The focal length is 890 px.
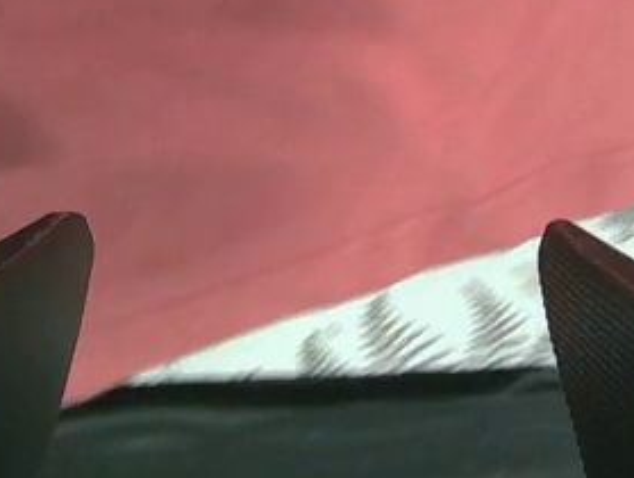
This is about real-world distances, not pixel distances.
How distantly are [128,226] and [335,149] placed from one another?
4.7 centimetres

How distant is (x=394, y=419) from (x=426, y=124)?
114 millimetres

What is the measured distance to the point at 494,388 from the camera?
29.4cm

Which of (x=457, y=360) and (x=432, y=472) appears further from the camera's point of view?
(x=432, y=472)

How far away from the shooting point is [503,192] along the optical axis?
0.742ft

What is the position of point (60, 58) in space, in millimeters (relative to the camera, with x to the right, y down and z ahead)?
(-45, -32, 153)

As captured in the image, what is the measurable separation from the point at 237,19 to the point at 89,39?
2.7 centimetres

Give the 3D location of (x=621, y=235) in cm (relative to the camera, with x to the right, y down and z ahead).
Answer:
(8.9, -0.1, 26.2)

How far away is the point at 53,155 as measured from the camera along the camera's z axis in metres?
0.166

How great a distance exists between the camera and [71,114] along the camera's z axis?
0.162m

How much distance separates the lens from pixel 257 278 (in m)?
0.212

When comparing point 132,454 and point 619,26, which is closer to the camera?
point 619,26

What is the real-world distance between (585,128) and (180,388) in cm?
12.0

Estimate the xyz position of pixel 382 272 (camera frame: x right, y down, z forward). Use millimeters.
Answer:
(17, 8, 228)

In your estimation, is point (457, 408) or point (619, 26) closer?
point (619, 26)

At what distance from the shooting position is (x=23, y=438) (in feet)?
0.397

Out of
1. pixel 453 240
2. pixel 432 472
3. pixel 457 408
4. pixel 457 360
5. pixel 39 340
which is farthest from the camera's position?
pixel 432 472

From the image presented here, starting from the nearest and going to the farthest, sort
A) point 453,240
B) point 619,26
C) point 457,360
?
point 619,26 < point 453,240 < point 457,360

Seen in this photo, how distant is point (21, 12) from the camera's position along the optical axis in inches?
5.68

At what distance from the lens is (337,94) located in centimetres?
18.3

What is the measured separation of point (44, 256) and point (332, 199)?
0.290 ft

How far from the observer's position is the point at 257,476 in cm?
27.1
